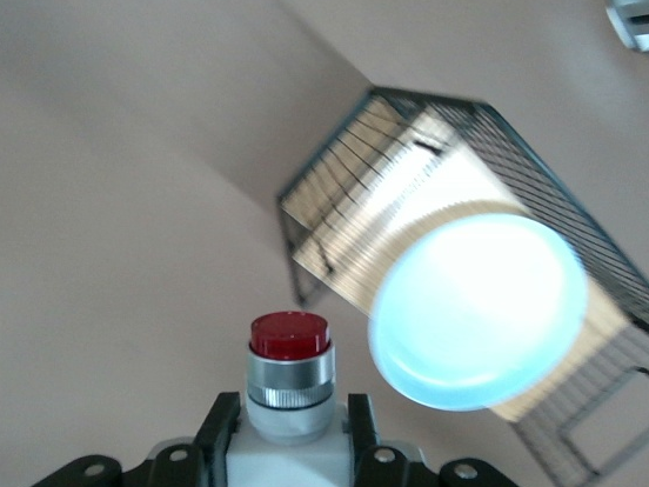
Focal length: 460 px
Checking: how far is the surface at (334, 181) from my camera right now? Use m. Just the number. 0.425
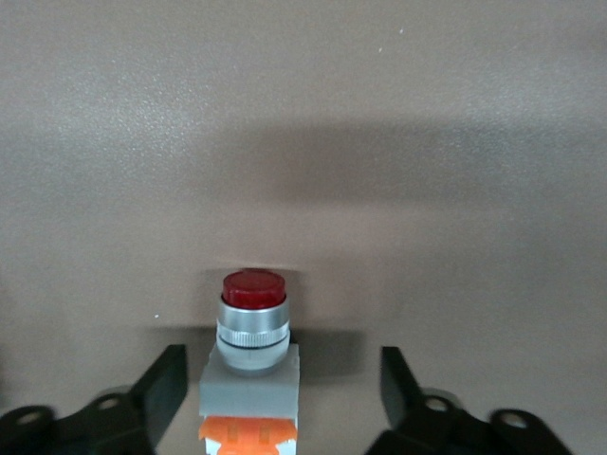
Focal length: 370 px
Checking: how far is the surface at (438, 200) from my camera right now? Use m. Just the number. 0.149
